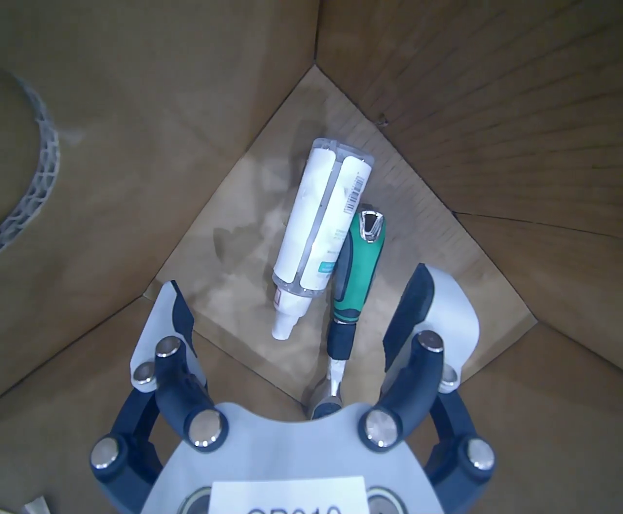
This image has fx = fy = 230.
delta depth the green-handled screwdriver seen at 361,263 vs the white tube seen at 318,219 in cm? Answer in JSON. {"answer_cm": 2.4}
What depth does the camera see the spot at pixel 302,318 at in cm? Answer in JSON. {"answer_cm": 20.8}
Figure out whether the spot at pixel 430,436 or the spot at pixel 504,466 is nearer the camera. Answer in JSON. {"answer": "spot at pixel 504,466"}
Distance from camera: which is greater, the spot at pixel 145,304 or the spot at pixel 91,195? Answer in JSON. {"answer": "spot at pixel 145,304"}
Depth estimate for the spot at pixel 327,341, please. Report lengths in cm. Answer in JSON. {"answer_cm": 20.4}
